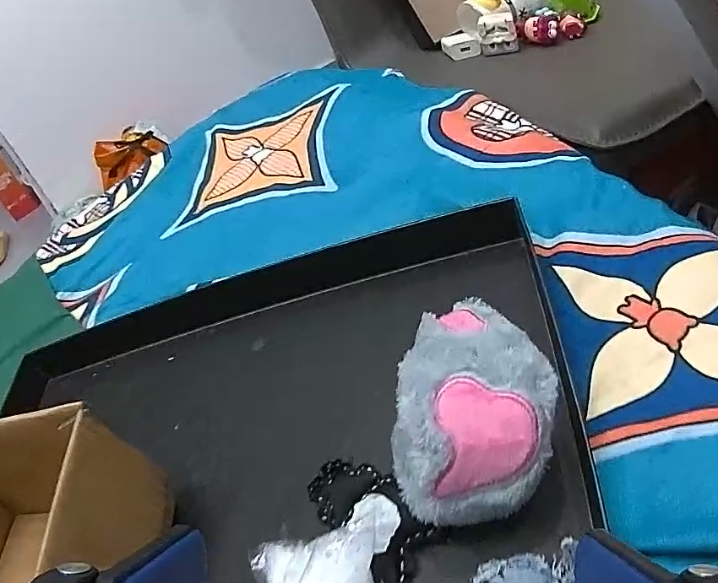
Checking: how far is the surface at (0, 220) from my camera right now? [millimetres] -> It's roughly 2060 mm from the lens.
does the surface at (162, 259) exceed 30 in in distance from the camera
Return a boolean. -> false
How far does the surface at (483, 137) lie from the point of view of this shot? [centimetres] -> It's 47.8 cm away.
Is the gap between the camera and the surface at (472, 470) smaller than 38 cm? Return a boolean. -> true
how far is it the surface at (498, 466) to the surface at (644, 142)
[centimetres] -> It's about 36.6 cm.
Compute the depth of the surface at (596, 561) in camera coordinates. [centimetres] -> The depth is 10.9 cm.
